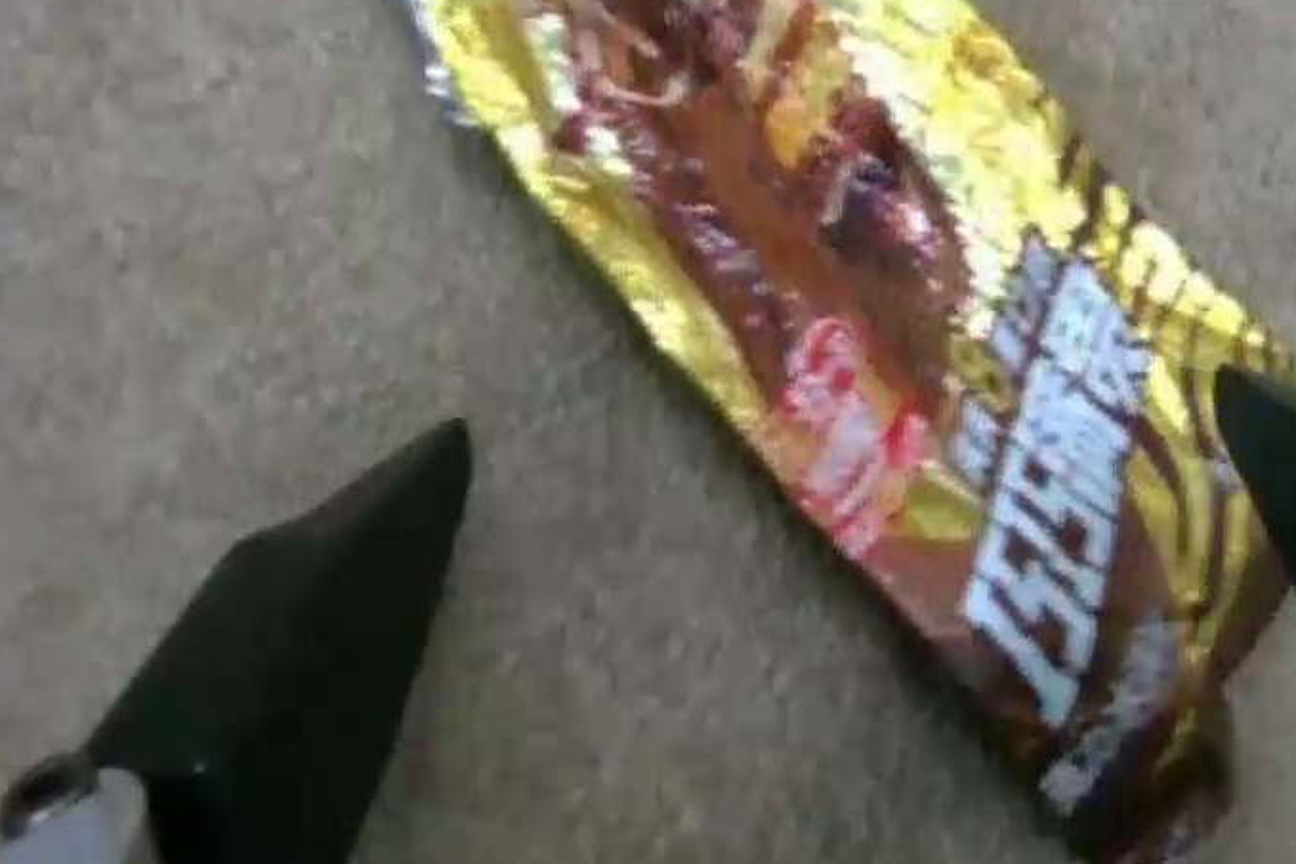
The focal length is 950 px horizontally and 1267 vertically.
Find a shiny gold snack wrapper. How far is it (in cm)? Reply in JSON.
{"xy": [817, 176], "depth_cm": 14.4}
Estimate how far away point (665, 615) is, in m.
0.125
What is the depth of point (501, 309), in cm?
13.5
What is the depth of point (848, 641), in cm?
12.9
